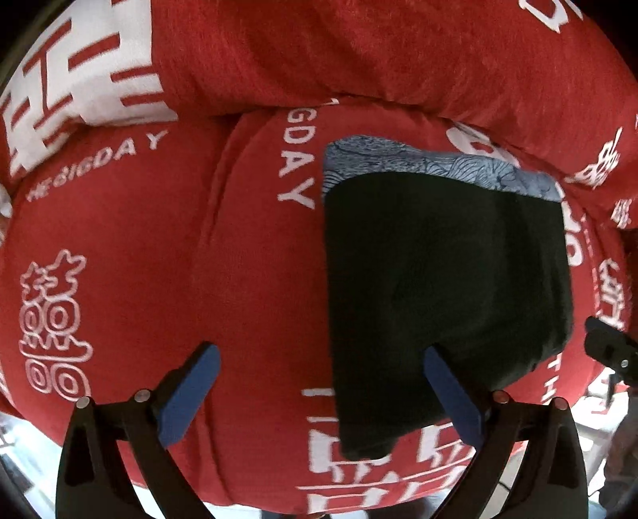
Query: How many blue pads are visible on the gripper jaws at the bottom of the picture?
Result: Two blue pads are visible on the gripper jaws.
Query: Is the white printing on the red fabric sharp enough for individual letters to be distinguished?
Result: Yes, the printing is sufficiently in focus for individual letters to be distinguished in several places.
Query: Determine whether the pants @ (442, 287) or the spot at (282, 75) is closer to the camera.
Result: The pants @ (442, 287).
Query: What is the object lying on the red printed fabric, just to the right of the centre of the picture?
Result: It is a folded black garment with a patterned blue-grey band along its top edge.
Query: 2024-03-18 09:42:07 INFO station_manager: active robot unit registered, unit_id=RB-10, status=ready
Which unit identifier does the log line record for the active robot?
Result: The log line records the unit identifier RB-10.
